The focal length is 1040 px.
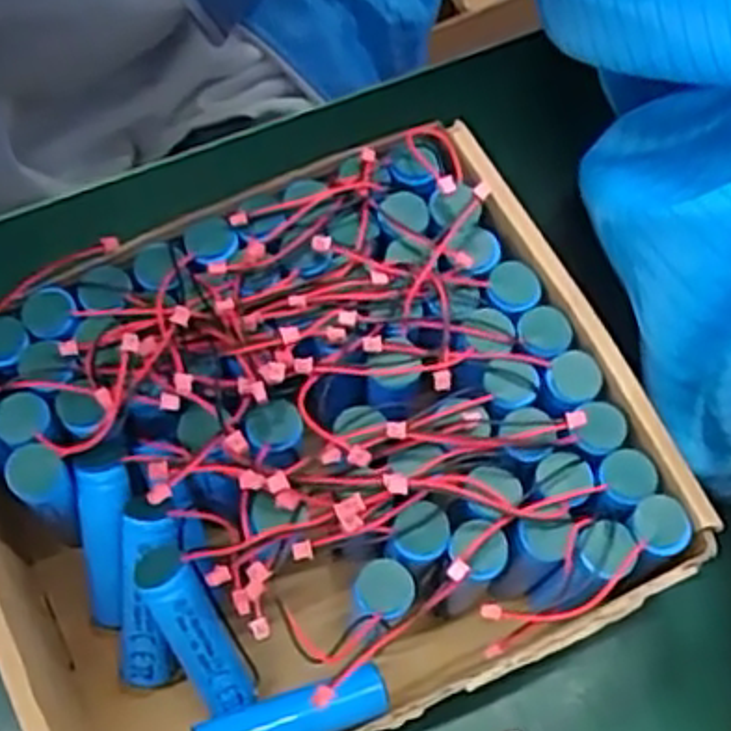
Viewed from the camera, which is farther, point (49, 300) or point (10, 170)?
point (10, 170)

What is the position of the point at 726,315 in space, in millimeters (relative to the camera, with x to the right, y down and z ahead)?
(91, -12, 267)

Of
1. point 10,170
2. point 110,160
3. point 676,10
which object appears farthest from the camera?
point 110,160

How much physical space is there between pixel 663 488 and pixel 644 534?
0.55 inches

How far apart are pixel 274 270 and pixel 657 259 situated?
97 millimetres

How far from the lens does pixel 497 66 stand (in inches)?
14.21

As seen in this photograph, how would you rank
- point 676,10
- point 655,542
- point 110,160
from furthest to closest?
point 110,160 → point 676,10 → point 655,542

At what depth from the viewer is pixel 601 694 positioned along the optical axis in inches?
11.16

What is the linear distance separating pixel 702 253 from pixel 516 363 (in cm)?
5.2

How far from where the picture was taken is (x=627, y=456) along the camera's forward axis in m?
0.257

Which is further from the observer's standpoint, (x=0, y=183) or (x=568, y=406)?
(x=0, y=183)

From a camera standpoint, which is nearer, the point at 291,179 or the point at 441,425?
the point at 441,425

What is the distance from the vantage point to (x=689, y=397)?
28.4cm

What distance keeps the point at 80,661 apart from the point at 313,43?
312 mm

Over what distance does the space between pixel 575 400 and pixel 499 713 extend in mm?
88

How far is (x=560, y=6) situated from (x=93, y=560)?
0.670 ft

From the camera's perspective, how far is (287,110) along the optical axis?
0.480 meters

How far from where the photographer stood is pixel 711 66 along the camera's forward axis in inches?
10.79

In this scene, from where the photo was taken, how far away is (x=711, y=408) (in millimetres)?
274

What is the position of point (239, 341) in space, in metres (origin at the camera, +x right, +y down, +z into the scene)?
(-0.031, -0.006, 0.257)

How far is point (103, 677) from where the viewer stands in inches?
10.99

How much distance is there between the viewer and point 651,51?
0.284m

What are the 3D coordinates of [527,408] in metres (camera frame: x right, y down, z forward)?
(0.040, 0.011, 0.261)
